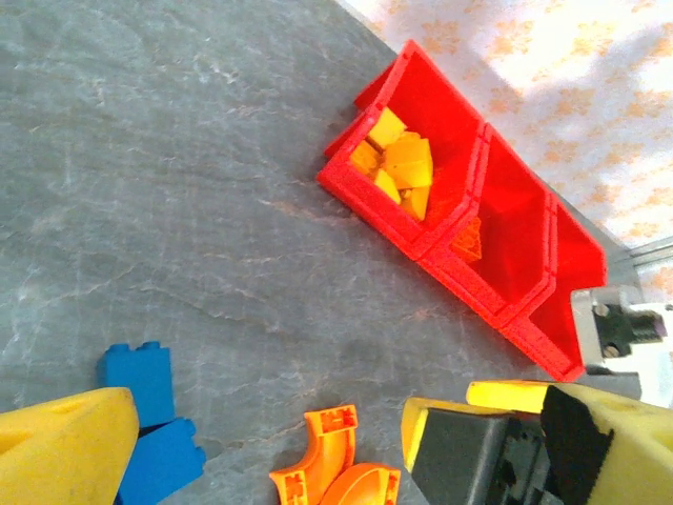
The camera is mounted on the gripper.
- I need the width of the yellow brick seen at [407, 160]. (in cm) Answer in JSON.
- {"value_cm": 4.5}
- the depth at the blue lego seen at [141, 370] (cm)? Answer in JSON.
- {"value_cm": 21.4}
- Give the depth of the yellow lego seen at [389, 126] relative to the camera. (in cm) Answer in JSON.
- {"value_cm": 39.9}
